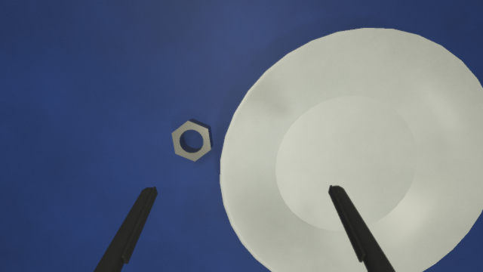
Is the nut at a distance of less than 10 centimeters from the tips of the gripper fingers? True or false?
True.
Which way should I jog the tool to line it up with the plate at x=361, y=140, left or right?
right
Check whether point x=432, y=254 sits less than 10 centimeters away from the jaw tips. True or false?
False.
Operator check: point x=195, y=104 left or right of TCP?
left
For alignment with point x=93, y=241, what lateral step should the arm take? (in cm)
left 12.4
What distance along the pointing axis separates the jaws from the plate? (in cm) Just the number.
6.2
